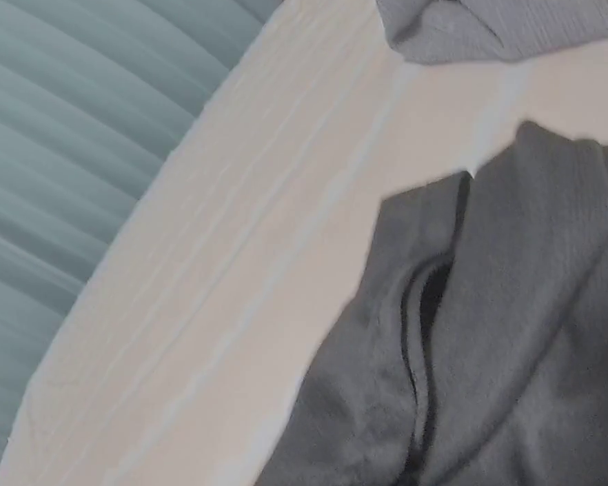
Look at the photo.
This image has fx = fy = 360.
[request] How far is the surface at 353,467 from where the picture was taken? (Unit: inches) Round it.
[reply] It's about 3 in away.
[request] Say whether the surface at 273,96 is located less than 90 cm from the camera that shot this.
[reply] yes
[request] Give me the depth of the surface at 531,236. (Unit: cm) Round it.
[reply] Estimated at 9 cm.
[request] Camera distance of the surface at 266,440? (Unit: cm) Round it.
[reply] The depth is 14 cm.
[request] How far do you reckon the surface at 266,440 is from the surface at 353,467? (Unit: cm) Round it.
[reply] Around 6 cm, point to point.
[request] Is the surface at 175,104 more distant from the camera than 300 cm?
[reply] no
